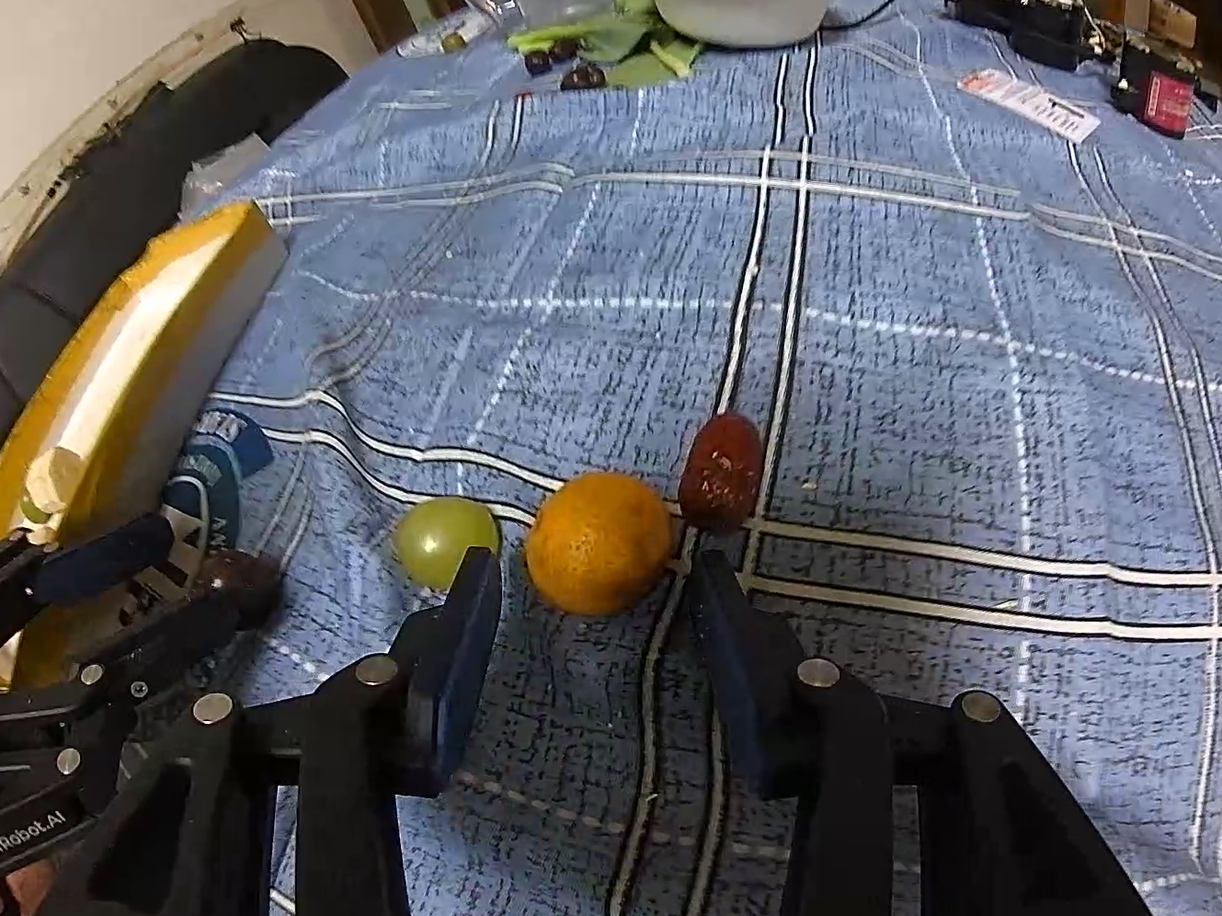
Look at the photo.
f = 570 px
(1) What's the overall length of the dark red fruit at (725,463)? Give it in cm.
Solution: I make the dark red fruit at (725,463) about 2.9 centimeters.
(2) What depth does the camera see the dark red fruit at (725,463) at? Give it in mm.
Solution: Approximately 125 millimeters.
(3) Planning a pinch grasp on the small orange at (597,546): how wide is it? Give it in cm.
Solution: The small orange at (597,546): about 3.0 centimeters.
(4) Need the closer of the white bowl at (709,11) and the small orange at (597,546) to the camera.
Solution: The small orange is closer to the camera.
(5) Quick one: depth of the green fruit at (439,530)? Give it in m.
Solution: The camera is 0.133 meters from the green fruit at (439,530).
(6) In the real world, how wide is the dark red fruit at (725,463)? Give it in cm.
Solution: Around 1.8 centimeters across.
